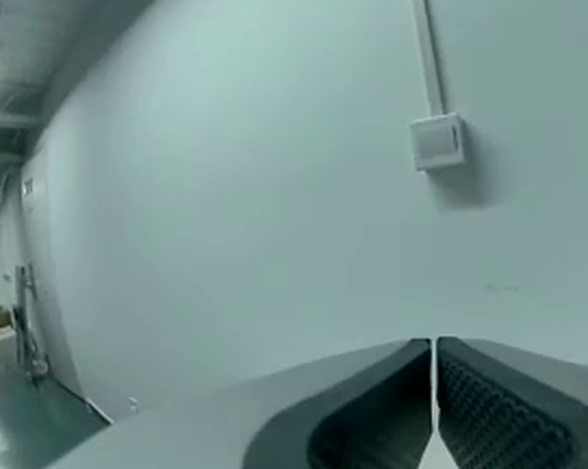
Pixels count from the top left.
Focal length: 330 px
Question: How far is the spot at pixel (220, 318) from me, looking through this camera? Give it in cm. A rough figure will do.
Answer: 104 centimeters

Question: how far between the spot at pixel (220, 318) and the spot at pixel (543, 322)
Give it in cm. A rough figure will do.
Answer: 87 centimeters

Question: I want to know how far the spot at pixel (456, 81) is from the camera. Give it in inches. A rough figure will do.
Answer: 19 inches

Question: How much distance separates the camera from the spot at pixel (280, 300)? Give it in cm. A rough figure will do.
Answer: 85 centimeters

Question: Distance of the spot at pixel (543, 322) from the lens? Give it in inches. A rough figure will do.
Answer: 17 inches

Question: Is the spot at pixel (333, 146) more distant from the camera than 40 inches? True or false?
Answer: false

